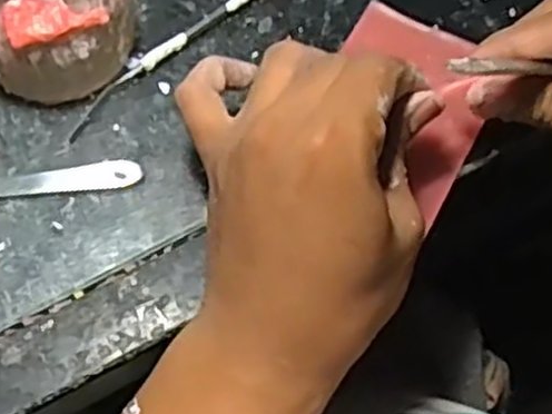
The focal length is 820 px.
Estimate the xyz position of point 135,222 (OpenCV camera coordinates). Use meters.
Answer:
(-0.062, 0.007, 0.355)

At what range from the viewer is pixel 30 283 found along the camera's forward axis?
0.34 m

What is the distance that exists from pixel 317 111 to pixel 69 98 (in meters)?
0.14

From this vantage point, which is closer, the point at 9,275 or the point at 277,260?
the point at 277,260

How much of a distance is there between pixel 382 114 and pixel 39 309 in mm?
160

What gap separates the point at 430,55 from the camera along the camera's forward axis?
0.40 meters

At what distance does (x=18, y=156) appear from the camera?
0.36 metres

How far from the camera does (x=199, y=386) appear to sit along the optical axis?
0.30m

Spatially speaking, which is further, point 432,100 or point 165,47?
point 165,47

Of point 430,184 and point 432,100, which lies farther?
point 430,184

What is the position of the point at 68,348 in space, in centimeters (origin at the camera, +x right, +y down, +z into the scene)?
(-8.4, 5.7, 32.7)

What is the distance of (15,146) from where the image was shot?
1.201 ft

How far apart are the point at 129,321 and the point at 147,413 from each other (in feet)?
0.15

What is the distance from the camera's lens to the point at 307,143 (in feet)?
0.93

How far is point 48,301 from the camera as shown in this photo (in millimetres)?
337

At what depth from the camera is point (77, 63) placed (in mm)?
351

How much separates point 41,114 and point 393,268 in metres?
0.18

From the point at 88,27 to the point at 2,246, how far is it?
101 mm

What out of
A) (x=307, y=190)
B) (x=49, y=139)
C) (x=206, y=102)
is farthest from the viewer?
(x=49, y=139)

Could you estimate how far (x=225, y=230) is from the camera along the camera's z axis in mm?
311

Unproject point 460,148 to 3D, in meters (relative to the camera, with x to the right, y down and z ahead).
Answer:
(0.083, -0.027, 0.382)

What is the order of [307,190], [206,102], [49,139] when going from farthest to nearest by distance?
1. [49,139]
2. [206,102]
3. [307,190]

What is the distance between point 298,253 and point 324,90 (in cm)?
6.2
